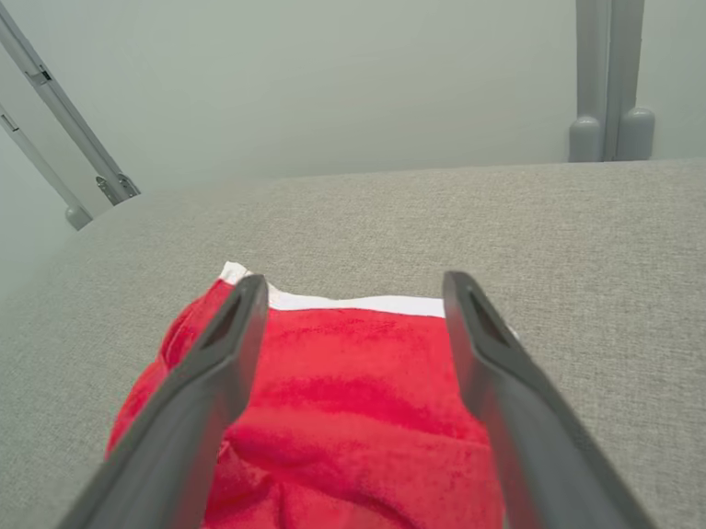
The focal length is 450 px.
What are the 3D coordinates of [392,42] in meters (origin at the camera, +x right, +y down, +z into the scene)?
(0.055, -0.305, 0.613)

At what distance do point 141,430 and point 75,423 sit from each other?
0.287 metres

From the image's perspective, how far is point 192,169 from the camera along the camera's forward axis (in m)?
0.916

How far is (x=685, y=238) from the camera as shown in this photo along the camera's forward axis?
0.257 m

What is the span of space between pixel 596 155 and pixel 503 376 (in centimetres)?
64.7

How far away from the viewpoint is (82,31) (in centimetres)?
75.8

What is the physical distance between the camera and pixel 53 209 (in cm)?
87.1

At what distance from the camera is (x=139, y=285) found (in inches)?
15.53

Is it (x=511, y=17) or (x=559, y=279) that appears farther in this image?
(x=511, y=17)

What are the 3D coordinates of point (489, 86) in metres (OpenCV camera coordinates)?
(0.187, -0.244, 0.615)

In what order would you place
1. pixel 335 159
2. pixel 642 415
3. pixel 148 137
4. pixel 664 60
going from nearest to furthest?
pixel 642 415 → pixel 664 60 → pixel 335 159 → pixel 148 137

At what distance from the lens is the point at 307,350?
0.200m

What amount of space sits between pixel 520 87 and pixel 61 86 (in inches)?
33.71

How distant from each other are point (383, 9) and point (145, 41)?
417mm

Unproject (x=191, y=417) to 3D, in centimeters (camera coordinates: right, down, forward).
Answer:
(-2.6, 2.4, 7.2)

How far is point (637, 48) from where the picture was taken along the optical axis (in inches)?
20.87

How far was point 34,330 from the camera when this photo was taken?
399mm

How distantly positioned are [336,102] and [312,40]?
9.7 cm

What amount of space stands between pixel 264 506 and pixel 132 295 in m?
0.282

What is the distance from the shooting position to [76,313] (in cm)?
39.4

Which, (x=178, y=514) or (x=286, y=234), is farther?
(x=286, y=234)

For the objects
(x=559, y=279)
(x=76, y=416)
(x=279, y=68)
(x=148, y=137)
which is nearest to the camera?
(x=559, y=279)

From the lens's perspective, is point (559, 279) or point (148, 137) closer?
point (559, 279)
